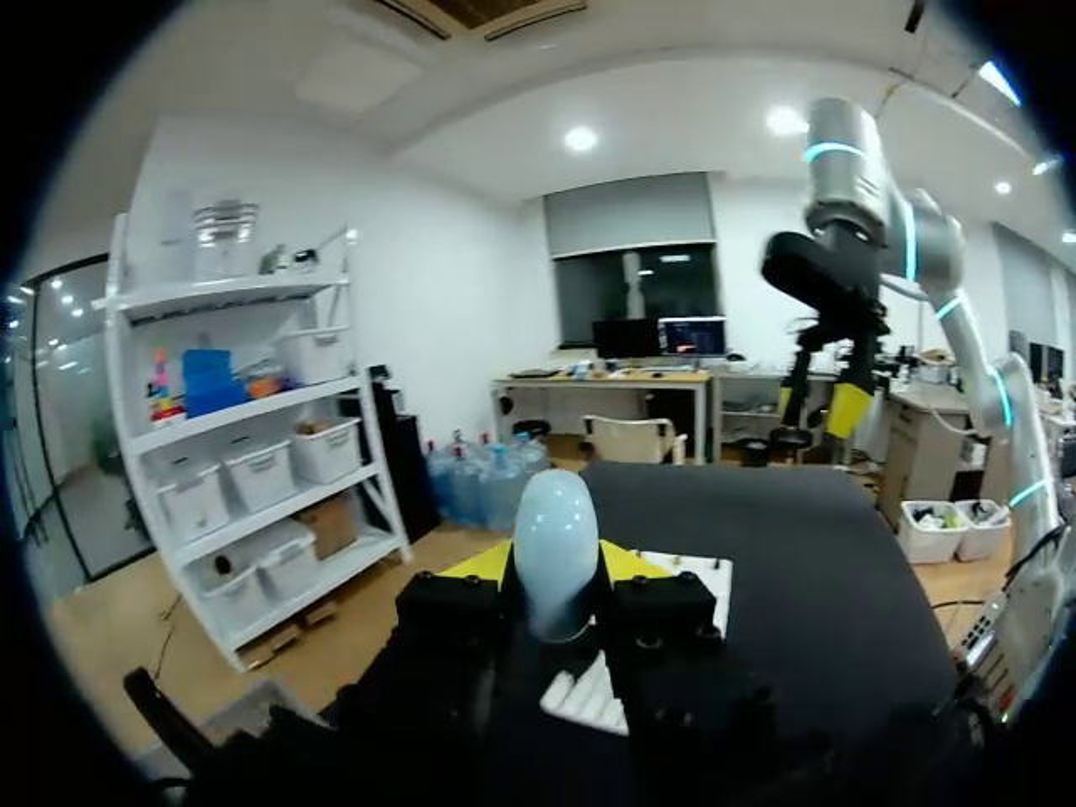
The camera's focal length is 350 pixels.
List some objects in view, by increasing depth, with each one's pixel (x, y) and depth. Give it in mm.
white storage bin: [261, 474]; 984 mm
white storage bin: [290, 564]; 1046 mm
white storage bin: [310, 357]; 1176 mm
white storage bin: [330, 454]; 1246 mm
brown cardboard box: [332, 522]; 1399 mm
white storage shelf: [372, 545]; 1521 mm
beige chair: [646, 441]; 1653 mm
clear plastic container: [503, 481]; 1855 mm
clear plastic container: [464, 485]; 1926 mm
wooden desk: [696, 382]; 2208 mm
black computer monitor: [690, 335]; 2644 mm
black computer monitor: [614, 338]; 2870 mm

